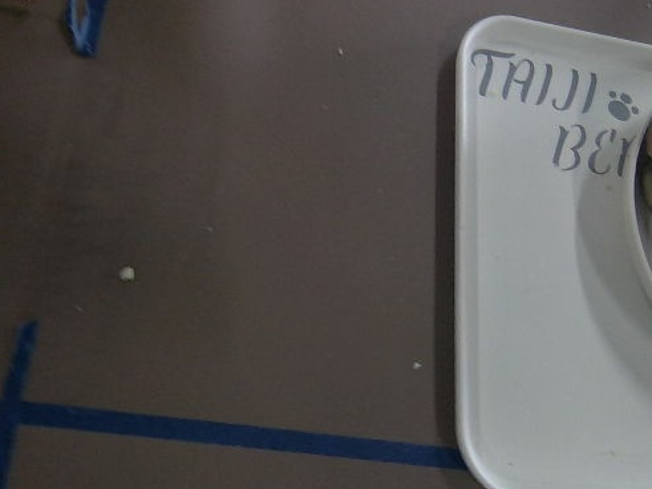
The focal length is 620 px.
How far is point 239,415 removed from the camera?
312 millimetres

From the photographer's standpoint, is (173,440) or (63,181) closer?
(173,440)

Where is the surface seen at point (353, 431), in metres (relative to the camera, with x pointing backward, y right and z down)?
(-0.314, 0.014, 0.096)

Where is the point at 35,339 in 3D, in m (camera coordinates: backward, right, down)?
(-0.304, -0.143, 0.047)

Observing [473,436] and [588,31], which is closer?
[473,436]

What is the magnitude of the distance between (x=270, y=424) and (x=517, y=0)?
0.307 meters

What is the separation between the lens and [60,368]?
0.989 ft

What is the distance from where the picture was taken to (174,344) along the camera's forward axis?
32.0cm

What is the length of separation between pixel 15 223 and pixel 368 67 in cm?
22.0

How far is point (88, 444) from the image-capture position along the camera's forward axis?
0.985ft

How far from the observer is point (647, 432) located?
324mm

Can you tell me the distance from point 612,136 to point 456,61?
106 mm

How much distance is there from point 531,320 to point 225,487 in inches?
7.22

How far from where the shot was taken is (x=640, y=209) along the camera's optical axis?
1.173 feet

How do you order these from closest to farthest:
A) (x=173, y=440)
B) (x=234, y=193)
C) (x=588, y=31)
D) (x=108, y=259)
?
(x=173, y=440) < (x=108, y=259) < (x=234, y=193) < (x=588, y=31)

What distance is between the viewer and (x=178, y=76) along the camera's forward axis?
0.358 meters

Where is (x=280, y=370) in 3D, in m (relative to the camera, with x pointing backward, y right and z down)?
(-0.322, -0.024, 0.066)

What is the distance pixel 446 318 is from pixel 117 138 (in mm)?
206

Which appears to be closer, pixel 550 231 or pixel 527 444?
pixel 527 444

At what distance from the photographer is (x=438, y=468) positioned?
0.312m

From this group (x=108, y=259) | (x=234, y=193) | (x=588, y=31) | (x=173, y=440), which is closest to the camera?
(x=173, y=440)

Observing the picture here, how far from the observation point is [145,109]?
0.349 m

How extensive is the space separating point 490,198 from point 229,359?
0.174m
